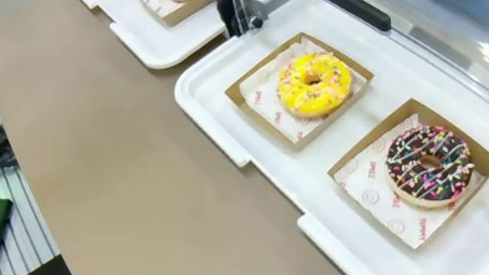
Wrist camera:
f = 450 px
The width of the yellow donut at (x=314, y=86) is 91 mm.
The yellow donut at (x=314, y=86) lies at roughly 541 mm from the camera.
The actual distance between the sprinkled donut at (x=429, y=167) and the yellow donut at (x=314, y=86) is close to 176 mm.
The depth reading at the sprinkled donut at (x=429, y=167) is 455 mm.
